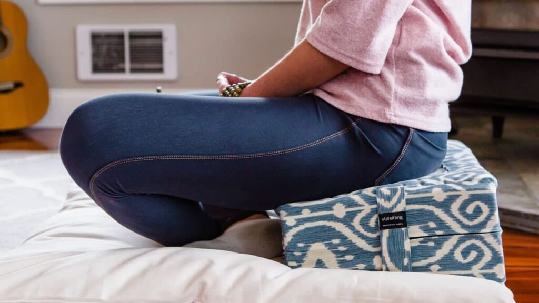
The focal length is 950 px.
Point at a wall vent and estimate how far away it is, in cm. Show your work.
Pixel: (126, 52)
Edge pixels: (77, 52), (176, 52)
Size in pixels = 176 - 77 = 99 px
Physical size ≈ 34.7 cm
Depth = focal length × physical size / size in pixels = 950 × 34.7 / 99 = 333.0 cm
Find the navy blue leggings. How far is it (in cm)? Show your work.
Pixel: (229, 155)
Edge pixels: (65, 161), (445, 150)
Size in pixels = √((445 - 65)² + (161 - 150)²) = 380 px
Physical size ≈ 56.9 cm
Depth = focal length × physical size / size in pixels = 950 × 56.9 / 380 = 142.2 cm
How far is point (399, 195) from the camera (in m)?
1.43
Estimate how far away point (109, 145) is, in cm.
137.7
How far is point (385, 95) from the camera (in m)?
1.42
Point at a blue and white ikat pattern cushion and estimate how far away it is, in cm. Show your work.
Pixel: (406, 222)
Edge pixels: (283, 237), (496, 214)
Size in pixels = √((496 - 283)² + (237 - 214)²) = 214 px
Physical size ≈ 32.6 cm
Depth = focal length × physical size / size in pixels = 950 × 32.6 / 214 = 144.7 cm
